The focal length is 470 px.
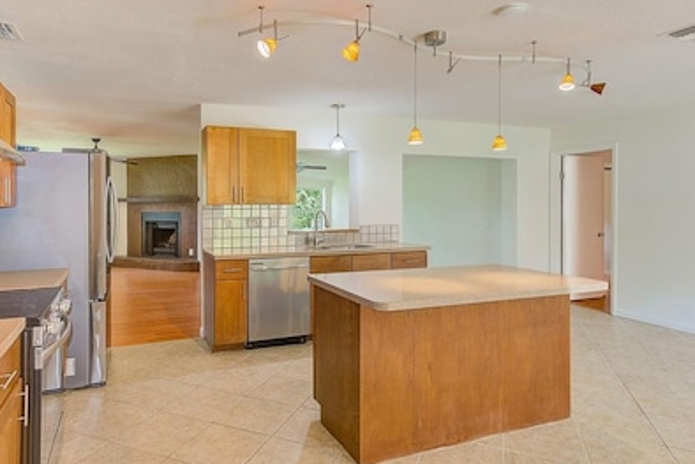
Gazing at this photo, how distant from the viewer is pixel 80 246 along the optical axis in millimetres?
3258

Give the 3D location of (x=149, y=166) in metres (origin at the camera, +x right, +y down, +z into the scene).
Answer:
(-4.07, -1.34, 9.21)

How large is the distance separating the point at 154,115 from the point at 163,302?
98.7 inches

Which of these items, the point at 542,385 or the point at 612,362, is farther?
the point at 612,362

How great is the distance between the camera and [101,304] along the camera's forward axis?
11.1ft

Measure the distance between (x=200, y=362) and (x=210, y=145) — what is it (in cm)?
193

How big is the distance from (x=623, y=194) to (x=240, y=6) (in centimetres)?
503

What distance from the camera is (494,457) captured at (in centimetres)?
261

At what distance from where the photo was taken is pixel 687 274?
17.0 ft

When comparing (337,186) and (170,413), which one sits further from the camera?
(337,186)

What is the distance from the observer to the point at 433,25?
8.65 feet

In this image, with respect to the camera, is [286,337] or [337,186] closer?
[286,337]

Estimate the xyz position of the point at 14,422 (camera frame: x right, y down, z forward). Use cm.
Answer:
(-125, 71, 169)

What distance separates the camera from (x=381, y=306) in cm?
225

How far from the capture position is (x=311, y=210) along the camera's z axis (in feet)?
28.4

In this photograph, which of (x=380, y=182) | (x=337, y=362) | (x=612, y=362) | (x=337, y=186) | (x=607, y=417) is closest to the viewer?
(x=337, y=362)

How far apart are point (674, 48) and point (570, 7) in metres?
1.18

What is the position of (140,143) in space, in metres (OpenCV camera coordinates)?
(-3.49, -1.48, 7.54)

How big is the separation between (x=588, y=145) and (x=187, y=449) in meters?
5.59

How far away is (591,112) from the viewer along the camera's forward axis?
5.30m

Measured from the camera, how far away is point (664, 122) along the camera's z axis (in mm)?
5255

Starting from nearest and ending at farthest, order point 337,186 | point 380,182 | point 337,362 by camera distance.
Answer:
point 337,362 < point 380,182 < point 337,186

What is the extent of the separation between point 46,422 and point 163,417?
0.68 metres
